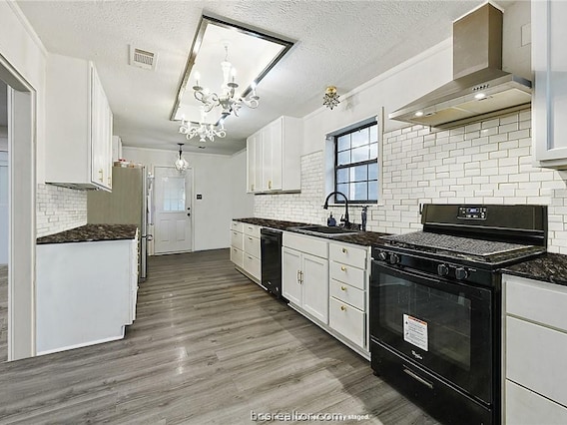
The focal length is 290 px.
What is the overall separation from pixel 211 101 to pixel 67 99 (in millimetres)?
1229

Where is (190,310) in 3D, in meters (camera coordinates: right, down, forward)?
(-0.99, 1.05, 3.14)

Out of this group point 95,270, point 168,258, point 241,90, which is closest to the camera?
point 95,270

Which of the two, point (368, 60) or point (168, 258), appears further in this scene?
point (168, 258)

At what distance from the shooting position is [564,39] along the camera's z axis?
4.18ft

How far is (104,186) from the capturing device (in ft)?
10.9

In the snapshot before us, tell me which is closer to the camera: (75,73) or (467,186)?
(467,186)

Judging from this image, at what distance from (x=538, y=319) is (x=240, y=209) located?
6.63 m

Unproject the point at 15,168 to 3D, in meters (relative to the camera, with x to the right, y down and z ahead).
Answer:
(-1.96, -0.33, 2.21)

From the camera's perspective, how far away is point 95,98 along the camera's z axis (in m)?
2.84

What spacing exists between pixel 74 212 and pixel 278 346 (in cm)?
281

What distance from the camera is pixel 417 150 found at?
7.87ft

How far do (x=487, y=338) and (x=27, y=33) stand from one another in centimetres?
341

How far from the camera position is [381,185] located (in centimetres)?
275

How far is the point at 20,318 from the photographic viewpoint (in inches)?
86.7

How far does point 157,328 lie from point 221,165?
204 inches

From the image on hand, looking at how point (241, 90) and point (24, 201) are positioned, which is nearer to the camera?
point (24, 201)

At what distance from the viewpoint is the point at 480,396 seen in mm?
1291

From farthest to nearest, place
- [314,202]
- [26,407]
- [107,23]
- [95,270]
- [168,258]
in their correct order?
1. [168,258]
2. [314,202]
3. [95,270]
4. [107,23]
5. [26,407]

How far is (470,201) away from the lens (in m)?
1.98

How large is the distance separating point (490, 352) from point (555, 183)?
3.39ft

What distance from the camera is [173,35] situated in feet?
7.18

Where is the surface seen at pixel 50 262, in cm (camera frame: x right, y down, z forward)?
(-181, 39, 234)
